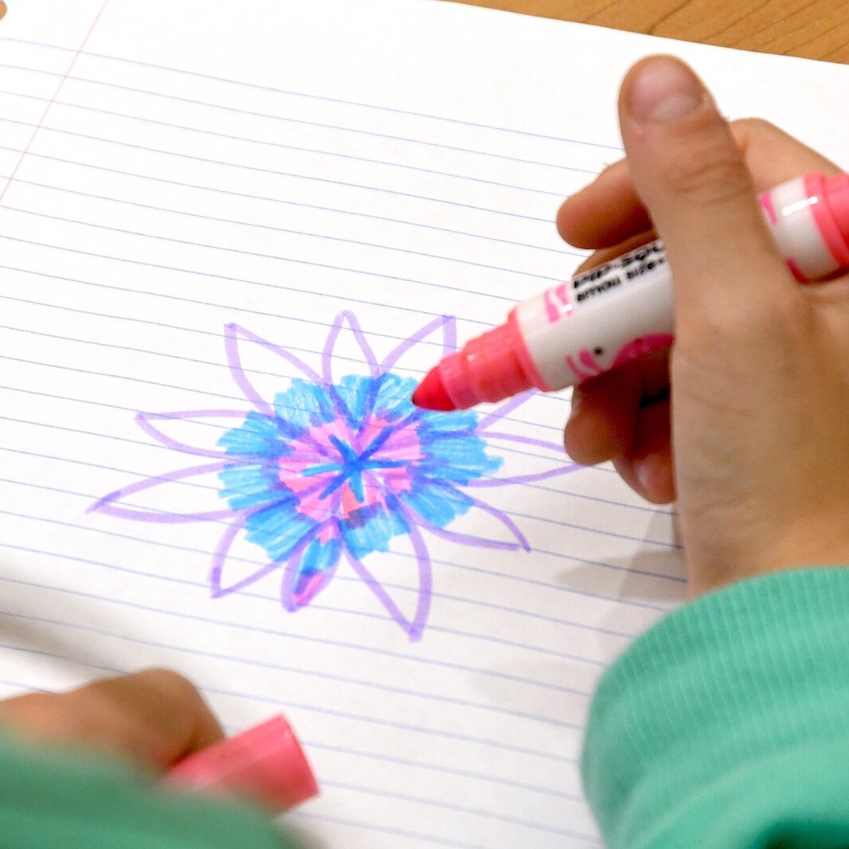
Operator: Can you tell me whether the flower drawing or the pink marker cap located at (252, 768) is closer to the camera?
a. the pink marker cap
b. the flower drawing
Robot: a. the pink marker cap
Operator: Estimate the distance from the camera to the spot at (670, 86).
a. 253 mm
b. 819 mm
c. 375 mm
d. 554 mm
Robot: a. 253 mm
Operator: What distance is the spot at (814, 444) from the camera at?
a. 148 mm
b. 86 mm
c. 255 mm
d. 50 mm
Robot: c. 255 mm
Operator: Depth difference? the spot at (530, 248) vs. the spot at (655, 160).
a. 46 mm
b. 74 mm
c. 120 mm
Robot: b. 74 mm
Operator: how far apart the flower drawing located at (342, 468) and the pink marker cap located at (252, 768)
a. 291 mm
b. 33 mm
c. 68 mm
d. 141 mm
Robot: c. 68 mm
